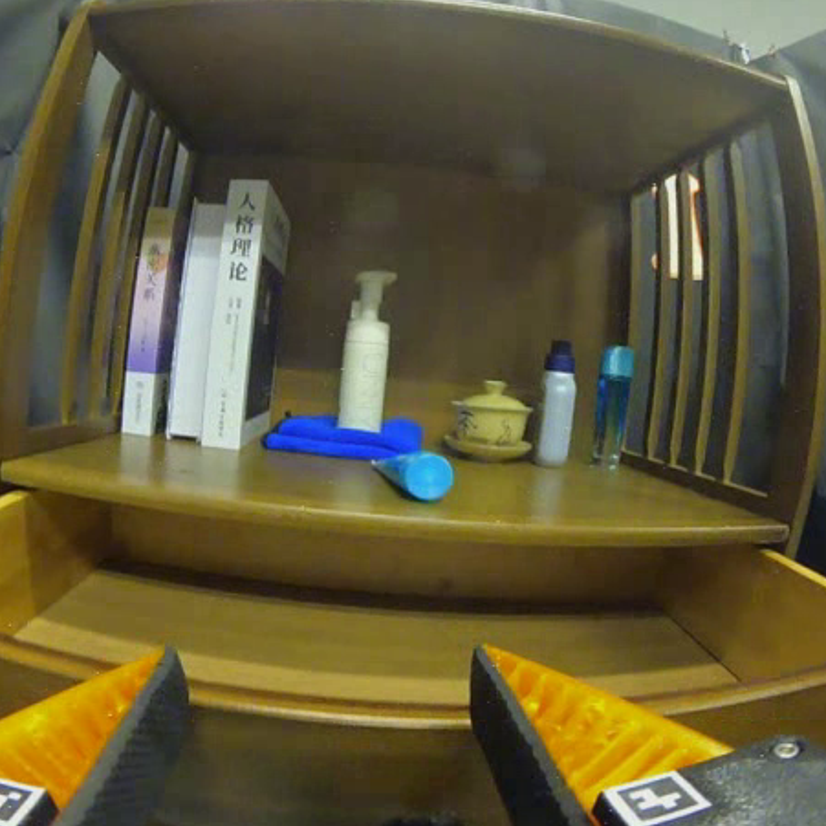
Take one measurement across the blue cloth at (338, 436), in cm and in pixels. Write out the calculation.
Real size ~ 13.9 cm
Edges: (266, 435), (422, 439)
Size in pixels = sqrt((422 - 266)**2 + (439 - 435)**2) = 156 px
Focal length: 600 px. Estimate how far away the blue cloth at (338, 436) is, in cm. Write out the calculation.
Distance from the camera = focal length * real size / size in pixels = 600 * 13.9 / 156 = 53.5 cm
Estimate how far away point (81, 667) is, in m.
0.15
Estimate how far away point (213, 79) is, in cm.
44.6
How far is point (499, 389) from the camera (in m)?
0.57
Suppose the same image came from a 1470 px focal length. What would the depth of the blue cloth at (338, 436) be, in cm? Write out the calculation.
Distance from the camera = focal length * real size / size in pixels = 1470 * 13.9 / 156 = 131.0 cm
